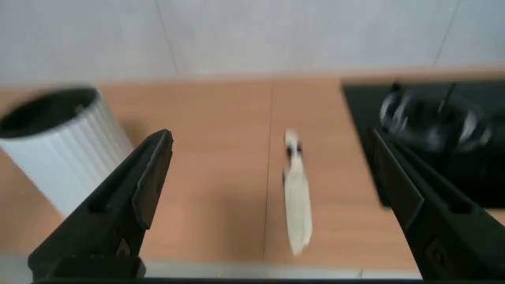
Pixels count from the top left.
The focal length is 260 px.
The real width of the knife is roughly 43mm.
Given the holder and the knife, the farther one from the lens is the knife.
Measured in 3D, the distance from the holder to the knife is 358mm.
